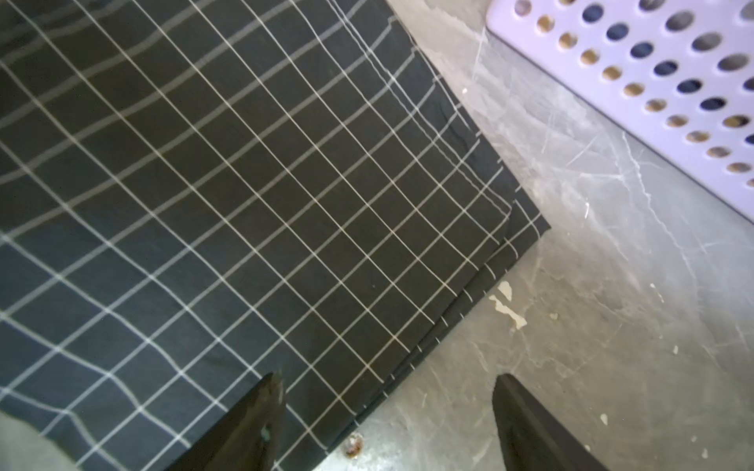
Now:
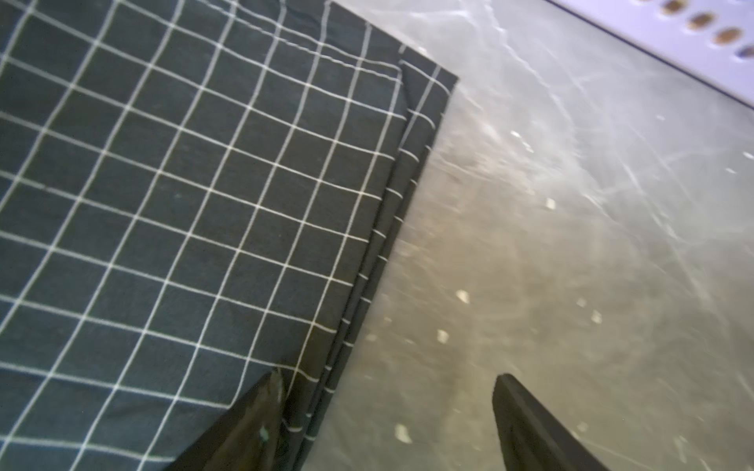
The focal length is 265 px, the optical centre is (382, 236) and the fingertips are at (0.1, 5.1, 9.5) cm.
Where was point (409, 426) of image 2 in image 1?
out of view
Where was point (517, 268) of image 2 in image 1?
[646, 401]
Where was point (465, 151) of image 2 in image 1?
[614, 295]
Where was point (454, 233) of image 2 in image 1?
[601, 363]
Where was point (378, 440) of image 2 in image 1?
out of view
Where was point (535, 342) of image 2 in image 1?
[655, 466]
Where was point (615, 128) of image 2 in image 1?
[729, 291]
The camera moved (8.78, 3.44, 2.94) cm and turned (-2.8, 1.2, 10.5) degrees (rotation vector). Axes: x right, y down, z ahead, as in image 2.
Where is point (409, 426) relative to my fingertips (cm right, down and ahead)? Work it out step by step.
Same point in image 1: out of view, so can't triangulate
Depth by eye ≈ 9.9 cm
Right of the camera ≈ 1.0 cm
Down from the camera ≈ 6.7 cm
Offset = (right, down, depth) - fingertips = (1.0, 6.7, 9.9) - (0.1, 5.1, 9.5) = (0.9, 1.6, 0.4) cm
If I closed now, would that point be between the fingertips? maybe
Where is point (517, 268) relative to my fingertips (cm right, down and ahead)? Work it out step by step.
Same point in image 1: (646, 401)
Lens distortion: small
With the camera's turn undone = (646, 401) rotated by (2.8, -1.2, -10.5) degrees = (652, 333)
Disparity in x = 652 - 517 = 135 px
Pixels from centre = 652 - 382 = 270 px
Depth = (focal length * move right - pixels from centre * move ahead) / disparity = (265 * 8.78 - 270 * 2.94) / 135 = (2326.7 - 793.8) / 135 = 1532.9 / 135 = 11.4 cm
Right of the camera = (x - centre x) * depth / focal length = (517 - 382) * 11.4 / 265 = 5.8 cm
Down from the camera = (y - centre y) * depth / focal length = (268 - 236) * 11.4 / 265 = 1.4 cm
Offset = (right, down, depth) - fingertips = (5.8, 1.4, 11.4) - (0.1, 5.1, 9.5) = (5.7, -3.7, 1.9) cm
If I closed now, would that point be between the fingertips? no
